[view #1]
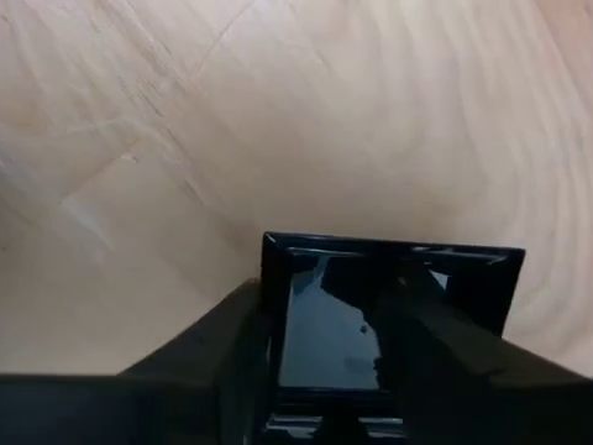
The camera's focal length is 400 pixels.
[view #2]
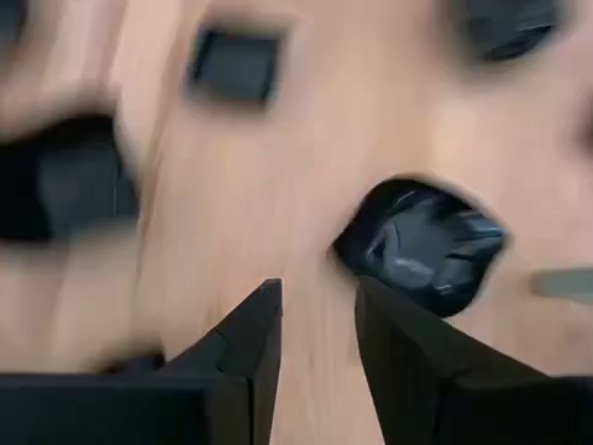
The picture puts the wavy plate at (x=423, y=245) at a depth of 25.0 cm.
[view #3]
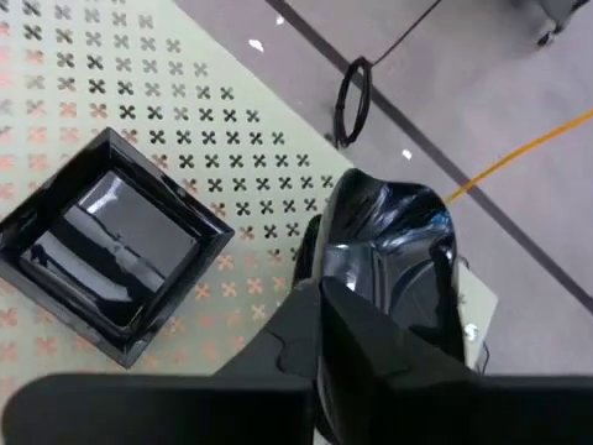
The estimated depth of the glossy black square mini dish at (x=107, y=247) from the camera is 14.0 cm.
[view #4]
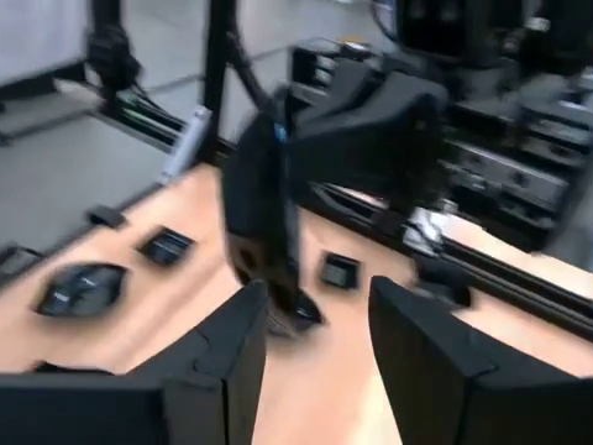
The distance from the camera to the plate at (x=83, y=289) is 44.3 cm.
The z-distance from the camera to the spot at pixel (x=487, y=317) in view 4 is 59.8 cm.
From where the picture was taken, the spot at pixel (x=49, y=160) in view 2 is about 24.5 cm away.
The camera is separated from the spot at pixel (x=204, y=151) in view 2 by 26.4 cm.
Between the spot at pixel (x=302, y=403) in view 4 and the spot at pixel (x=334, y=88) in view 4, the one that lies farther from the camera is the spot at pixel (x=302, y=403) in view 4.
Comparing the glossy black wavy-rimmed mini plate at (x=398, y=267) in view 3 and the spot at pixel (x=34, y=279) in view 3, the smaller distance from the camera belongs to the spot at pixel (x=34, y=279) in view 3.
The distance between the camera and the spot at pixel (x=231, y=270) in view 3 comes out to 16.7 cm.
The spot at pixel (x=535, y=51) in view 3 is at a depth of 224.0 cm.
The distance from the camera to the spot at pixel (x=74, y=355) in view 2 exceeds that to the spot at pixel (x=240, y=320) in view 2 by 15.6 cm.
